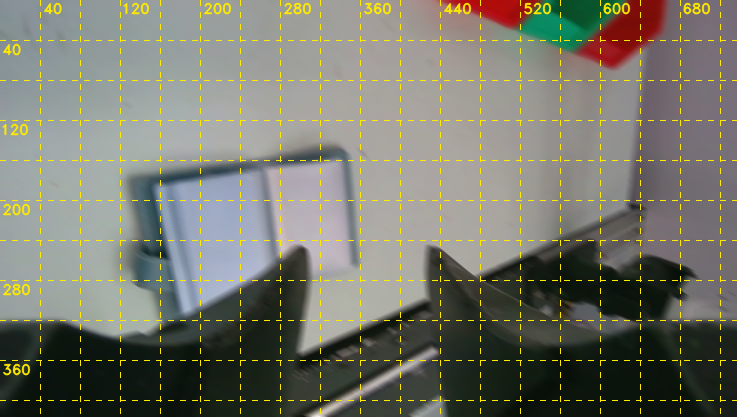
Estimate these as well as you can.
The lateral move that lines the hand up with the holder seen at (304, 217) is 5.0 cm left.
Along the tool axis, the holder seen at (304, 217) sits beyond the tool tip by 10.3 cm.
